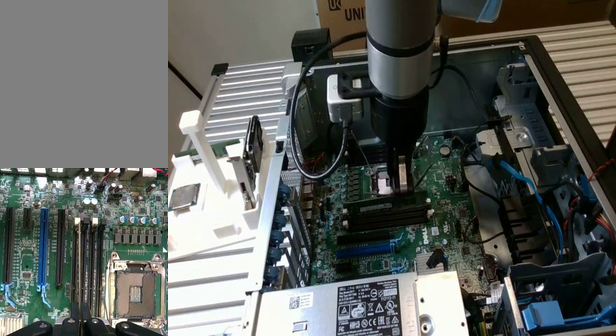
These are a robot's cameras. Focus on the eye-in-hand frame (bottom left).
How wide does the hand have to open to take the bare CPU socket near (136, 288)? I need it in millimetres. 49 mm
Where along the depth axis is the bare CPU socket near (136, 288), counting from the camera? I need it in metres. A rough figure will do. 0.21 m
